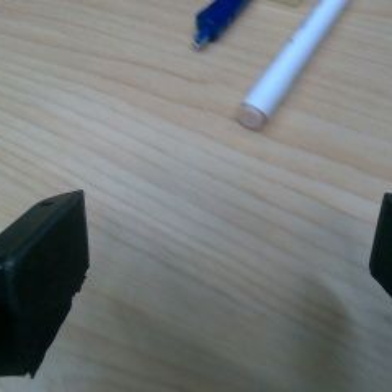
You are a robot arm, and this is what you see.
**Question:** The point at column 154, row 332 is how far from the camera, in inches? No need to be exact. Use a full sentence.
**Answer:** Looking through the camera, the point at column 154, row 332 is about 4 inches away.

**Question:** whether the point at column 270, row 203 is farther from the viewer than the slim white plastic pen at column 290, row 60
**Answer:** No.

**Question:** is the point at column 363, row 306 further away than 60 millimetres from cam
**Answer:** Yes.

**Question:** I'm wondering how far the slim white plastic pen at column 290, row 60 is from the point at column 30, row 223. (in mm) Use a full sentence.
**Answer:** The real-world distance between the point at column 30, row 223 and the slim white plastic pen at column 290, row 60 is approximately 127 millimetres.

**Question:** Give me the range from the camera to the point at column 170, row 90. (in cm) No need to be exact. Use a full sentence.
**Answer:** The point at column 170, row 90 has a depth from the camera of 16 centimetres.

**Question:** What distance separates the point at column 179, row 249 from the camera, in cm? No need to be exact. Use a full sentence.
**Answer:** Looking through the camera, the point at column 179, row 249 is about 12 centimetres away.

